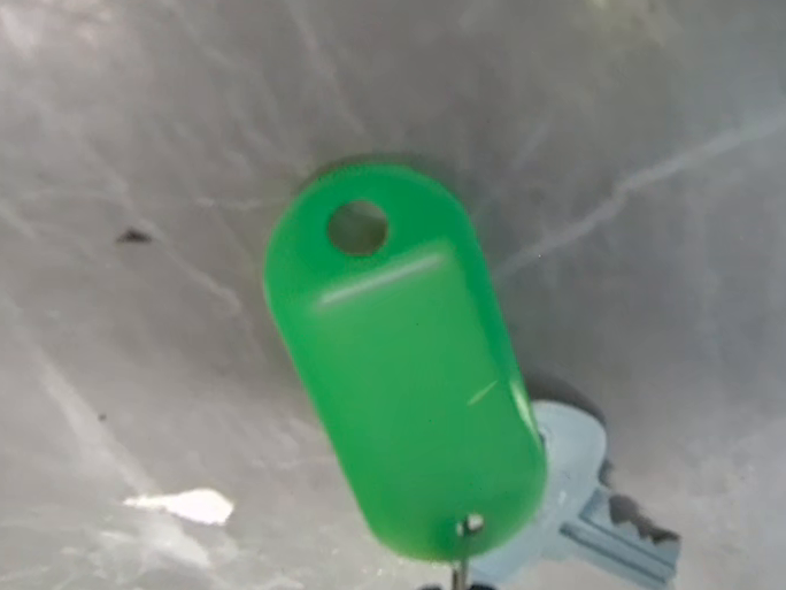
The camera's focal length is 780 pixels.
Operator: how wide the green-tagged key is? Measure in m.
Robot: 0.022 m
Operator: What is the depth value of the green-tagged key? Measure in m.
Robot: 0.076 m
